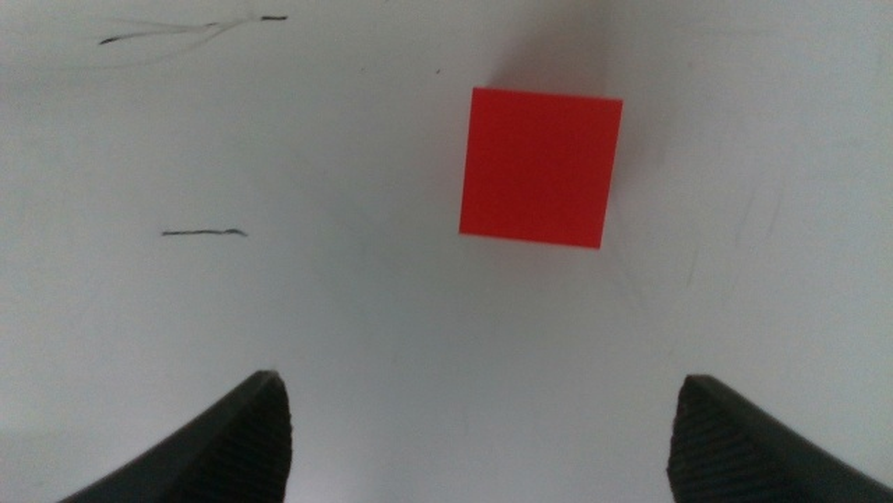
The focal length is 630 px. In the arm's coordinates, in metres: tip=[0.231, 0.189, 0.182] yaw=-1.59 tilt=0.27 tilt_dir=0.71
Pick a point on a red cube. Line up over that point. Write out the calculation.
Red cube: at (539, 166)
Where the gripper would land: (529, 271)
Offset right in the image ≈ 0.005 m
Offset up in the image ≈ 0.045 m
Image right, in the arm's axes = (cos(yaw), sin(yaw)) = (cos(-1.59), sin(-1.59)) = (-0.019, -1.000)
Image up, in the arm's axes = (-sin(yaw), cos(yaw)) = (1.000, -0.019)
Move = offset right × image right + offset up × image up = 0.005 × (-0.019, -1.000) + 0.045 × (1.000, -0.019) = (0.045, -0.006) m
New position = tip + move = (0.231, 0.189) + (0.045, -0.006) = (0.276, 0.183) m
Distance to move = √(0.045² + (-0.006)²) = 0.045 m
Lined up to begin with (within 0.02 m)? 0.045 ≥ 0.02, so no
